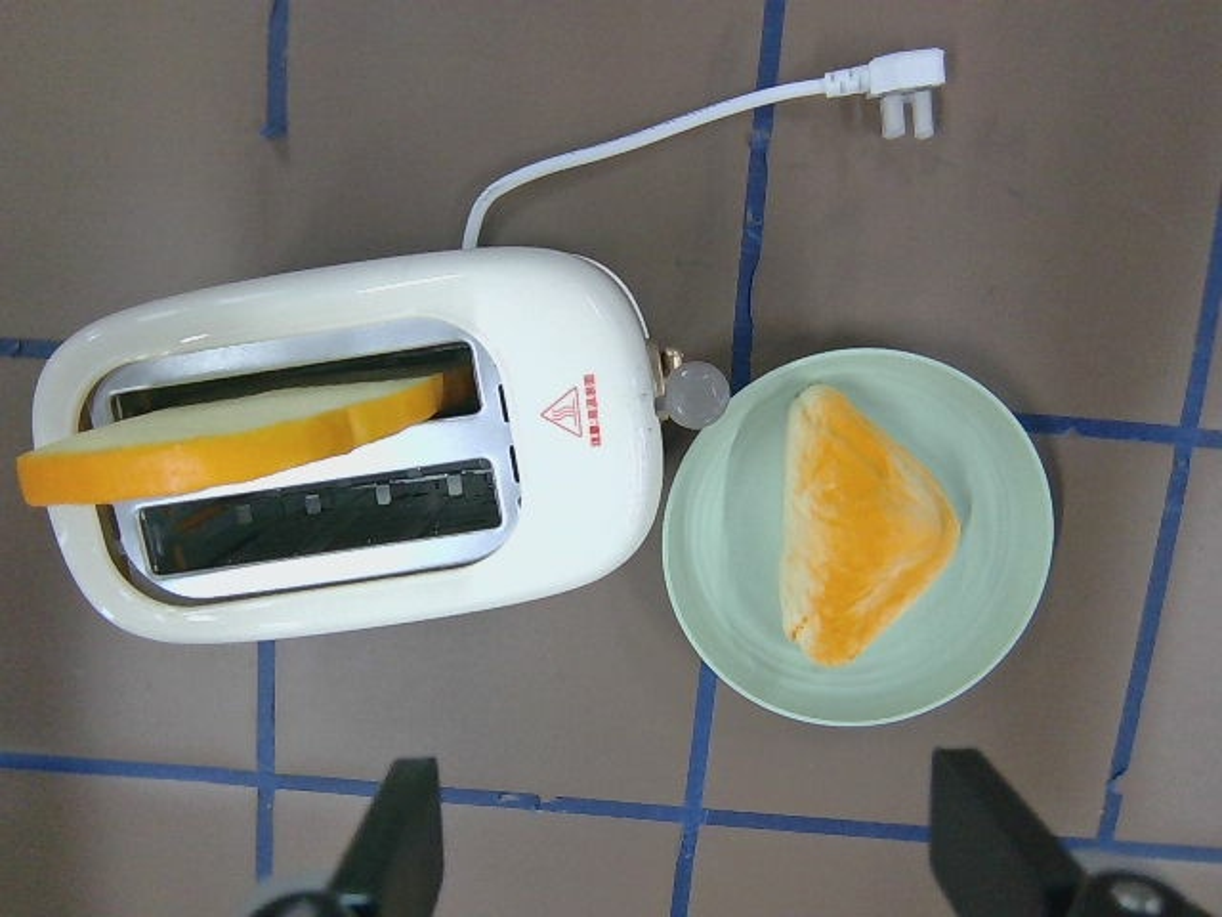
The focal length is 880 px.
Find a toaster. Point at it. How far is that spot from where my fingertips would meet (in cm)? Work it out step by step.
Where the fingertips would meet: pixel (681, 784), depth ≈ 16.0 cm
Toaster: pixel (520, 495), depth ≈ 31.2 cm
Forward = object depth - fingertip depth = 31.2 - 16.0 = 15.2 cm
Right of the fingertips ≈ -4.7 cm
Down from the fingertips ≈ -4.5 cm
Straight-line distance = sqrt(forward^2 + right^2 + down^2) = sqrt(15.2^2 + (-4.7)^2 + (-4.5)^2) = 16.5 cm
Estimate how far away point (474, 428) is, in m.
0.309
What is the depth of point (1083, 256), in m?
0.445
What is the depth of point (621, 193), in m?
0.442
